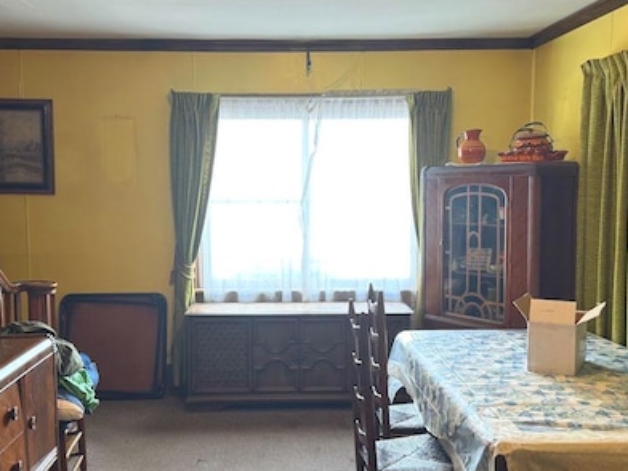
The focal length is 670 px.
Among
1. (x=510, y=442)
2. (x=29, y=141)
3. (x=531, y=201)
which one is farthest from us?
(x=29, y=141)

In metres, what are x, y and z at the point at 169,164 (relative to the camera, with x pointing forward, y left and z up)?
(4.64, 1.00, 0.49)

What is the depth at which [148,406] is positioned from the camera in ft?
14.7

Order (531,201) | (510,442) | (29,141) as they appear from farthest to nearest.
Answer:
1. (29,141)
2. (531,201)
3. (510,442)

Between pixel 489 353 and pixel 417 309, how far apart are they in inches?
63.6

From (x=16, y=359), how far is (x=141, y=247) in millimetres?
2431

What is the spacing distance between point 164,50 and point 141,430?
8.17ft

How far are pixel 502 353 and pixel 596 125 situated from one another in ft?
4.48

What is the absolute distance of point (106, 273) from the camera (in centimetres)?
469

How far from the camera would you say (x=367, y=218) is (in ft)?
15.4

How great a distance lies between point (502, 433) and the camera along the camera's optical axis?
202cm

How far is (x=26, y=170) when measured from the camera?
4.59 m

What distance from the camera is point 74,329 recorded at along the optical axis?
182 inches

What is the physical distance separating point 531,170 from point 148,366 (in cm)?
280

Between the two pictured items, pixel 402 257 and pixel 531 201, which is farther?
pixel 402 257

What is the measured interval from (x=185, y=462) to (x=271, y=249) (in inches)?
64.3

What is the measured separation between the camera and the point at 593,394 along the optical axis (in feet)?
7.86

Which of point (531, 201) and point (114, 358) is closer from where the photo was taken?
point (531, 201)

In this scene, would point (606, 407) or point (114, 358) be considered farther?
point (114, 358)

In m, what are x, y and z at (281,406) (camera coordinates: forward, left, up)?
(4.45, 0.22, -1.14)

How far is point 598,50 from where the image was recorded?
3.75 meters

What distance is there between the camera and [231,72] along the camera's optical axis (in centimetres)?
463

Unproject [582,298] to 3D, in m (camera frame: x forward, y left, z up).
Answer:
(3.70, -1.46, -0.35)
